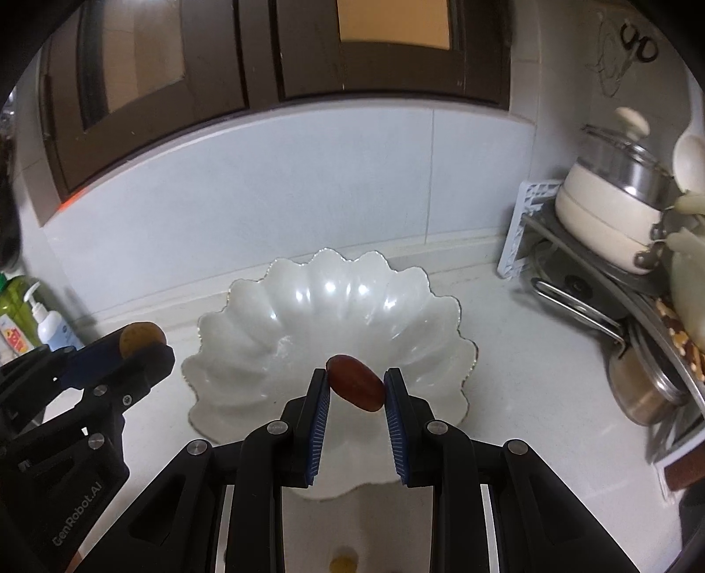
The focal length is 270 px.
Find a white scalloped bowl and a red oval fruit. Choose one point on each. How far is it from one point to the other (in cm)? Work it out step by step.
White scalloped bowl: at (277, 329), depth ≈ 33.5 cm
Red oval fruit: at (351, 378), depth ≈ 11.4 cm
Offset in the image plane ≈ 9.8 cm
Depth offset = 33.5 - 11.4 = 22.1 cm
Straight-line distance = sqrt(offset in the image plane^2 + depth offset^2) = sqrt(9.8^2 + 22.1^2) = 24.2 cm
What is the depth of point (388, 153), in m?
0.290
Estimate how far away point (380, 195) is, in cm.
32.7
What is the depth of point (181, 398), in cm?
27.4
